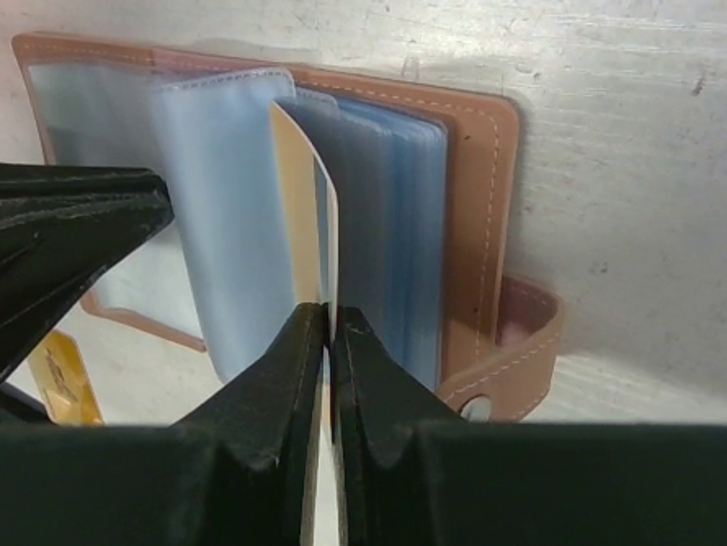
At what distance from the camera does point (195, 519) appear in cm? Leave out the unit. Answer: 3.5
Give me the range from the camera to point (672, 100). Use cm. Leave out the unit. Answer: 11.0
How far back from the lens is point (410, 30) in cm? Leave out the unit. Answer: 12.7
Do you think point (250, 314) or point (275, 353) is closer to the camera? Answer: point (275, 353)
Could you estimate how far point (606, 355) is from the camera in cm? Leave out the unit. Answer: 14.5
